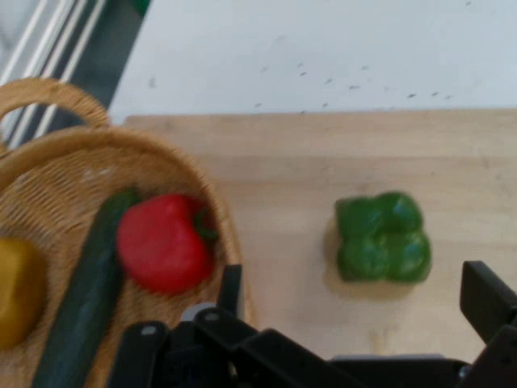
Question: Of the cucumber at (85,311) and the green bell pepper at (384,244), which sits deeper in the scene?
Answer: the cucumber

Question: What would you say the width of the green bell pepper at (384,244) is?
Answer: 5.2 centimetres

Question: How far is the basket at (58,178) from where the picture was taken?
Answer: 43.3 centimetres

